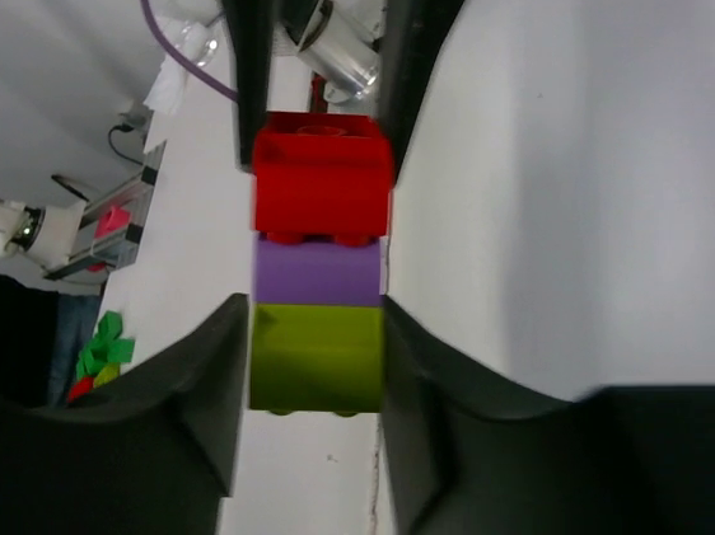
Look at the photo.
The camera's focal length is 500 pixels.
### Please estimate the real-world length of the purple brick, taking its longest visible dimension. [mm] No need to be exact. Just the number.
29

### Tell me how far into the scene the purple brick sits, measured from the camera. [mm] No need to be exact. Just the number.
119

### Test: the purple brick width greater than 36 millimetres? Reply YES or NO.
NO

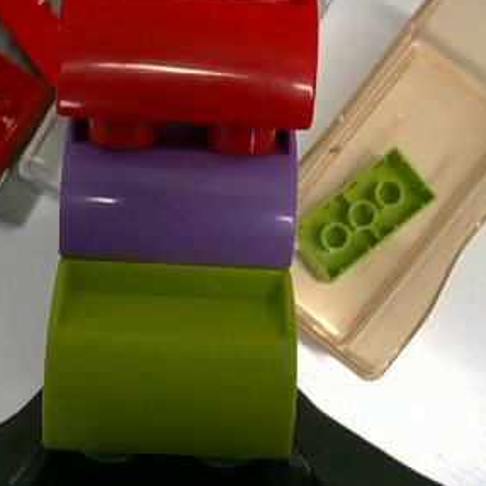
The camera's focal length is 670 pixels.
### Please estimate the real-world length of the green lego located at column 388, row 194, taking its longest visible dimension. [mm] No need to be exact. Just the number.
67

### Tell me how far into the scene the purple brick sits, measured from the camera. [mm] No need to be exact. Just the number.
90

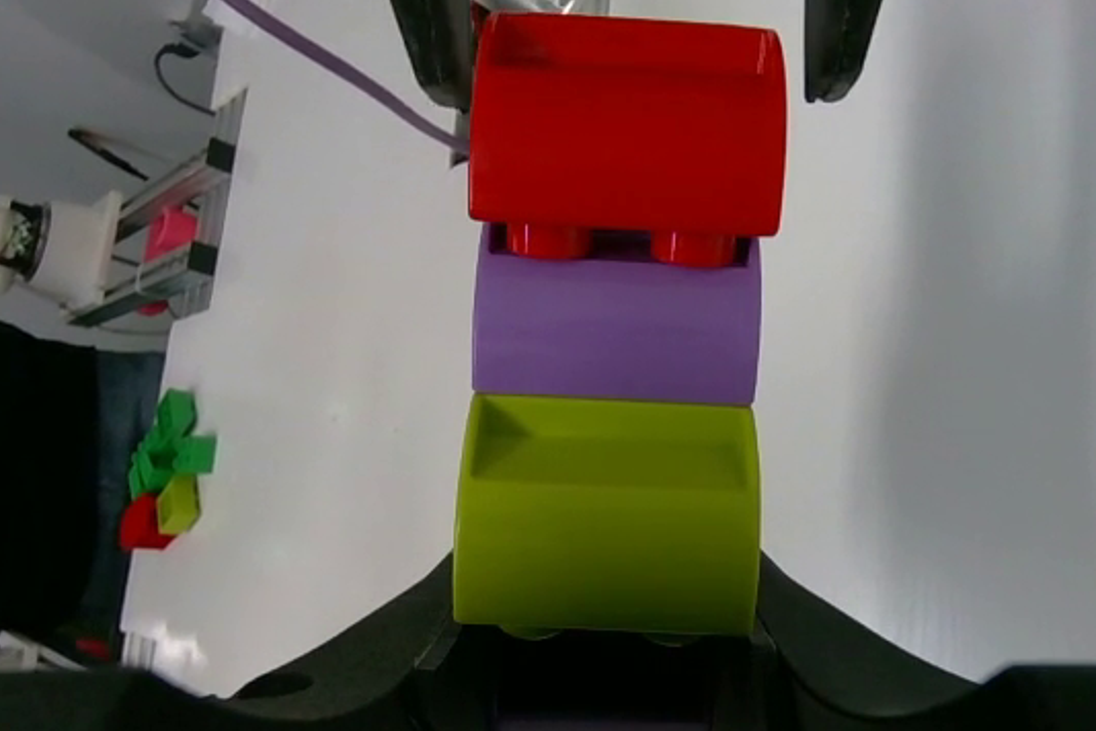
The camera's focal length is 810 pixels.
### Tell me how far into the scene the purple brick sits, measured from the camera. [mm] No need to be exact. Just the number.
88

